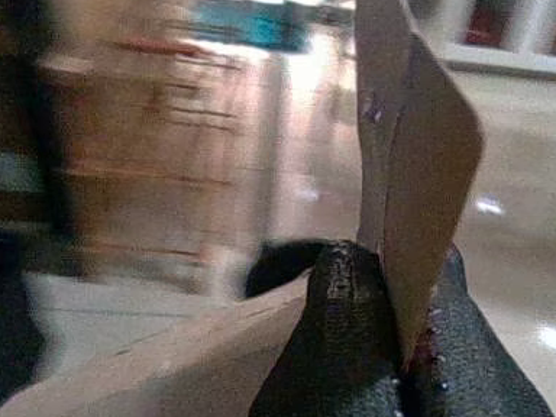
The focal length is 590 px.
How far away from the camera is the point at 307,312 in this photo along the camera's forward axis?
70 millimetres

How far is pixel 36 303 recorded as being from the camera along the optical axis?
95.7cm

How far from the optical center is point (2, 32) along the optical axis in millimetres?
917

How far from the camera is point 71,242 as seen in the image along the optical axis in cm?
110.3

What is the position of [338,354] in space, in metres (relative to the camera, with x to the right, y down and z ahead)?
(0.007, 0.016, 0.062)

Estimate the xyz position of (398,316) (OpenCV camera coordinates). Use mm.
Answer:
(14, 13, 67)

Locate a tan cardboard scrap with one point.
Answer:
(403, 154)

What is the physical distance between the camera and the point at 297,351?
2.59 inches

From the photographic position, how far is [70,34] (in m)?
0.976

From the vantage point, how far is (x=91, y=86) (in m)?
0.976

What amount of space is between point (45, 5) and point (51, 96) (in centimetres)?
13.3

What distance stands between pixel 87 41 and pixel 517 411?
1.025 m

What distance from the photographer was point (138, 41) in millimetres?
975
